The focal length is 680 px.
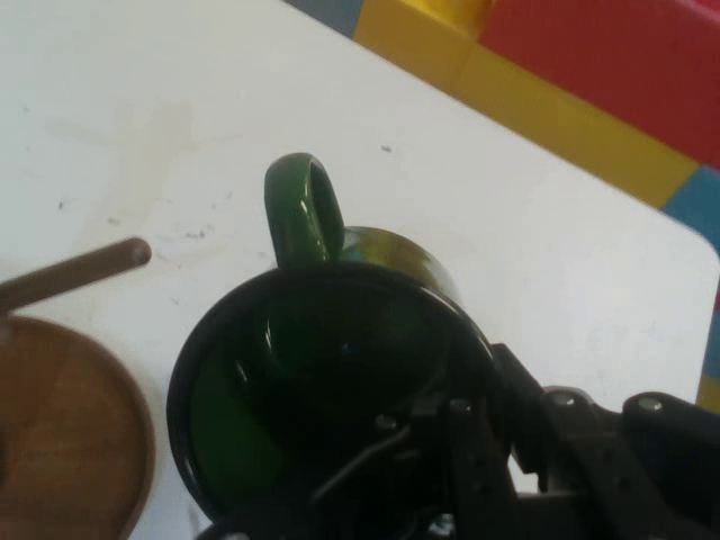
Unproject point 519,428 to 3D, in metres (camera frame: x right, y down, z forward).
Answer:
(0.035, 0.035, 0.152)

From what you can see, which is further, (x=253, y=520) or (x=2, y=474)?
(x=2, y=474)

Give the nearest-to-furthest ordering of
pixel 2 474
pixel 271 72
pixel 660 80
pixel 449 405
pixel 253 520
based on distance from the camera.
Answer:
1. pixel 253 520
2. pixel 449 405
3. pixel 2 474
4. pixel 271 72
5. pixel 660 80

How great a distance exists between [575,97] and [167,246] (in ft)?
1.877

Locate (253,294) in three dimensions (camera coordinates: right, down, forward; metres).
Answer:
(-0.027, 0.006, 0.169)

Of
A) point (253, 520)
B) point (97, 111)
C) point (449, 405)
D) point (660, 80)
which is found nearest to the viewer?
point (253, 520)

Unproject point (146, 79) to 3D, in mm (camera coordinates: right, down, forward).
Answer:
(-151, -135, 485)

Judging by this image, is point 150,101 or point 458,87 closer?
point 150,101

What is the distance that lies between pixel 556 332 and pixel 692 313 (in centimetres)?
12.1

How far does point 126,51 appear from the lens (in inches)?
19.52

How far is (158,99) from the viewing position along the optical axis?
476 millimetres

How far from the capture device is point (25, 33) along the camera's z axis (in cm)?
47.8

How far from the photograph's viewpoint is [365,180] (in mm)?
486

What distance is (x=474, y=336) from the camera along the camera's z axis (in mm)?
168

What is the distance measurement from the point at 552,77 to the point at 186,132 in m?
0.493

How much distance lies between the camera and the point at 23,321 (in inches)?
12.47

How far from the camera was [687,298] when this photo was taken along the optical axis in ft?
1.663

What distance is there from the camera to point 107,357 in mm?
319

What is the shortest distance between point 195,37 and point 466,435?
1.566 feet

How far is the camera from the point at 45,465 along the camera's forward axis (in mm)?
290

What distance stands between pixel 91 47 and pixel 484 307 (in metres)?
0.330

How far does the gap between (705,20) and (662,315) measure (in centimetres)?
38.9

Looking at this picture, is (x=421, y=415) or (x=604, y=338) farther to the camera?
(x=604, y=338)
